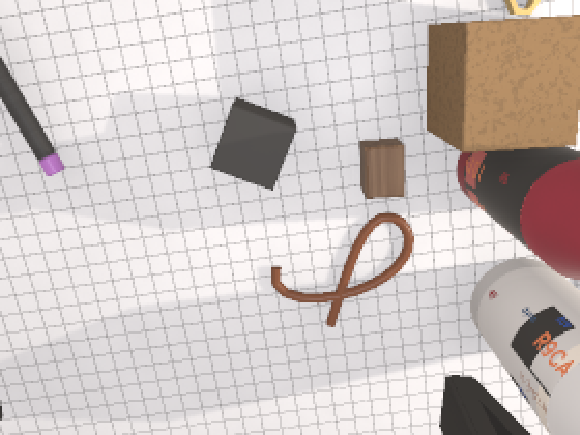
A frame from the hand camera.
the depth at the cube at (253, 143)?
31.3 cm
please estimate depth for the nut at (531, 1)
32.4 cm
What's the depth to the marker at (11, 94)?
32.8 cm
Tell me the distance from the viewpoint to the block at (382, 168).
33.5 cm
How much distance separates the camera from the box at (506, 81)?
27.3 cm
